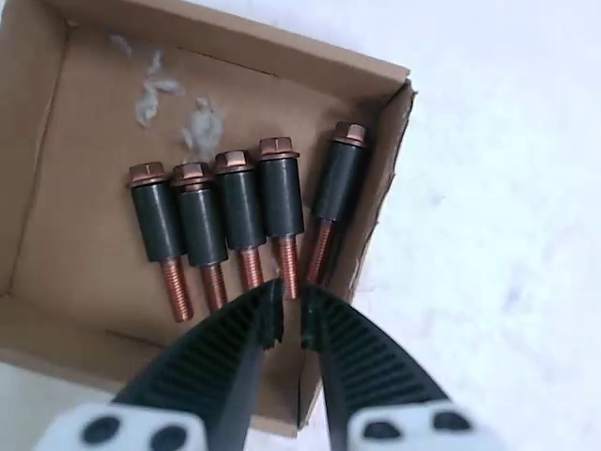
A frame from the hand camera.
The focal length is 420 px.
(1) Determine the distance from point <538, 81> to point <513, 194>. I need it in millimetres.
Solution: Straight-line distance, point <538, 81> to point <513, 194>: 58 mm.
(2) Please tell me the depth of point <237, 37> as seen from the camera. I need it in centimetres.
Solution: Looking through the camera, point <237, 37> is about 16.5 cm away.
